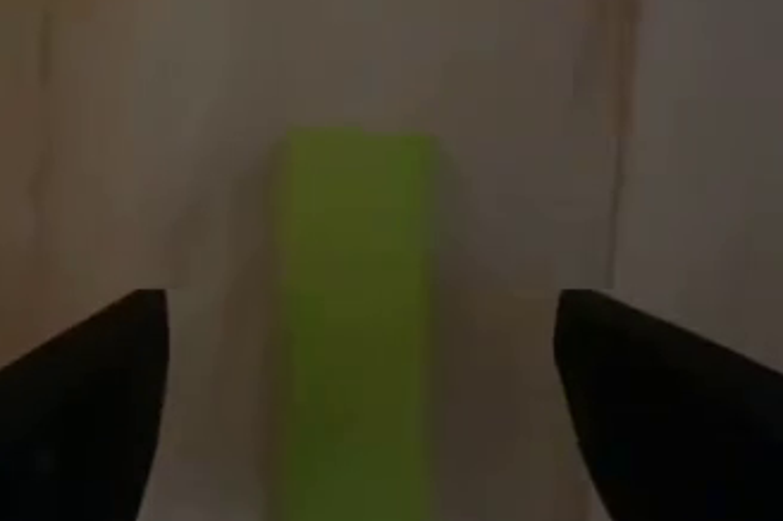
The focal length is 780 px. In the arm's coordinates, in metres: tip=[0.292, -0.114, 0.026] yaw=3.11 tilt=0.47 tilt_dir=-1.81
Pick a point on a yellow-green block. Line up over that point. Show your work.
Yellow-green block: at (359, 350)
Spot straight below the gripper: (337, 317)
Gap right in the picture ~ 0.004 m
Gap up in the picture ~ -0.006 m
Picture right, in the arm's axes = (cos(yaw), sin(yaw)) = (cos(3.11), sin(3.11)) = (-1.000, 0.032)
Picture up, in the arm's axes = (-sin(yaw), cos(yaw)) = (-0.032, -1.000)
Move = gap right * picture right + gap up * picture up = 0.004 * (-1.000, 0.032) + (-0.006) * (-0.032, -1.000) = (-0.004, 0.006) m
Goal = tip + move = (0.292, -0.114) + (-0.004, 0.006) = (0.288, -0.108) m
Distance to move = sqrt((-0.004)**2 + 0.006**2) = 0.007 m
Lined up before the move (within 0.02 m)? 0.007 < 0.02, so yes
